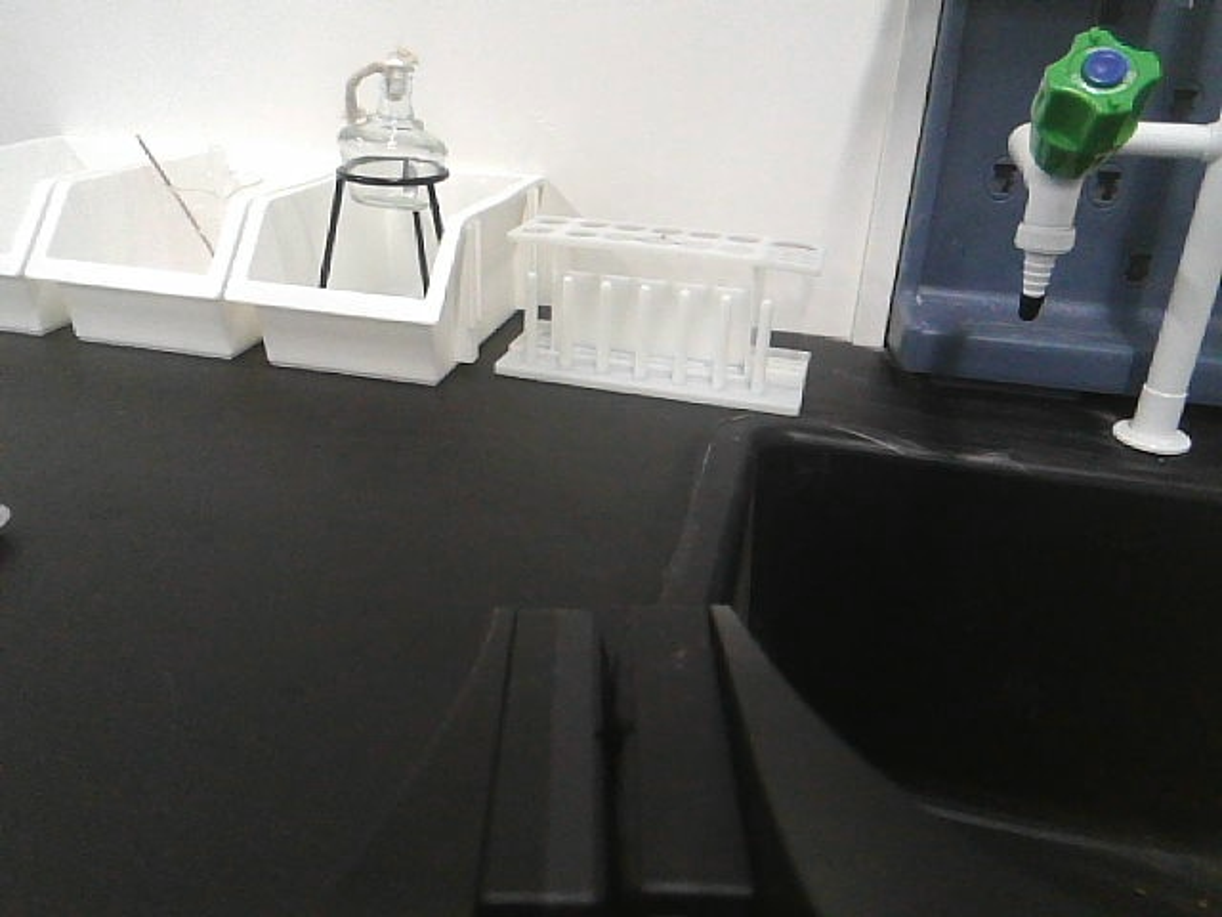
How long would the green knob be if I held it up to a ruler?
Lengthwise, the green knob comes in at around 73 mm.

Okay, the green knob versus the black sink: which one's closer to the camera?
For the green knob versus the black sink, closer to the camera is the green knob.

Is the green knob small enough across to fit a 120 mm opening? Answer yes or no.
Yes

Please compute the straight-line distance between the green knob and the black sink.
The Euclidean distance from the green knob to the black sink measures 354 mm.

